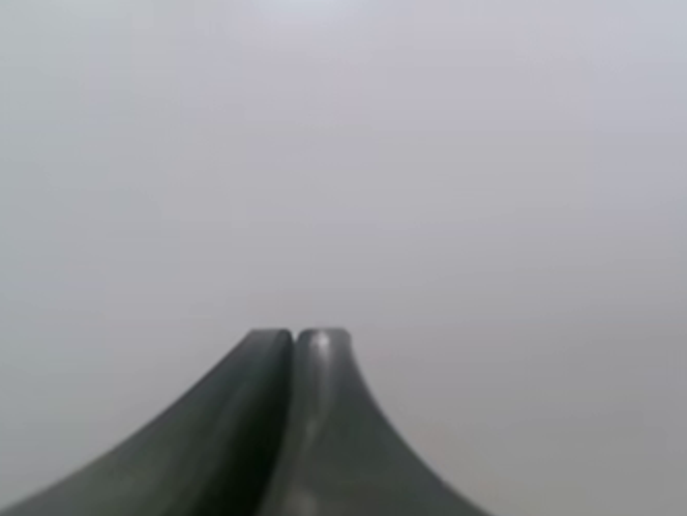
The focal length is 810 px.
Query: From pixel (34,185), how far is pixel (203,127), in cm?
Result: 12.0 cm.
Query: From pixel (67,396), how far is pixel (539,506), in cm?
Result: 34.8 cm.
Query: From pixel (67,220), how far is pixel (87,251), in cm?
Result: 2.5 cm.
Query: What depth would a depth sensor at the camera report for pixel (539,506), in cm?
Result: 60.9 cm.
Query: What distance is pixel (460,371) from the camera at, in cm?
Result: 59.7 cm.
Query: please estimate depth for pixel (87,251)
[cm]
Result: 56.6 cm.
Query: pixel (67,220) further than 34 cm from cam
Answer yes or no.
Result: Yes.
